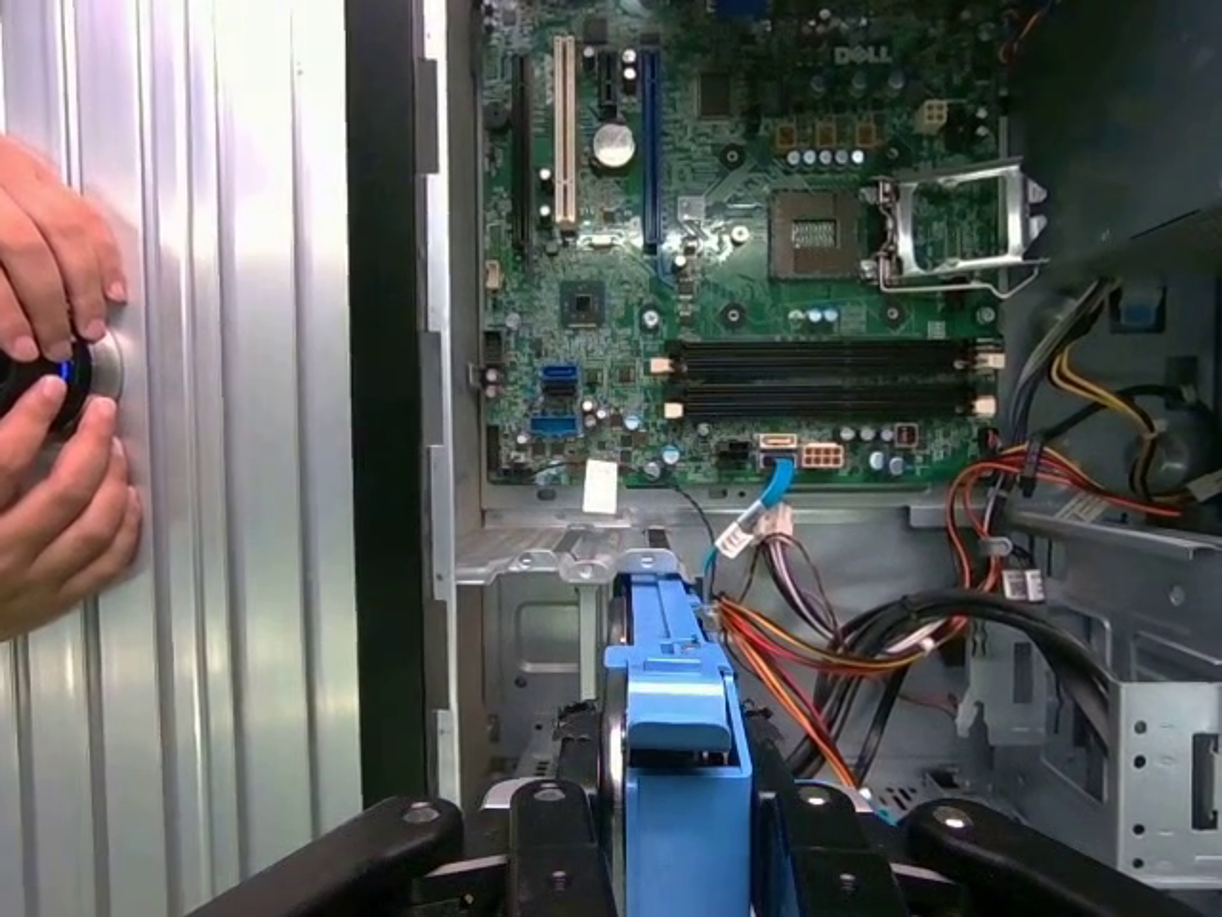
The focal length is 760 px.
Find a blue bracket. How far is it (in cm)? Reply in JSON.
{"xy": [684, 755], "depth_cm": 12.2}
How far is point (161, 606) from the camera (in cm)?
39.4
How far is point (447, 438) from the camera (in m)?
0.216
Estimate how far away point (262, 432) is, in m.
0.388
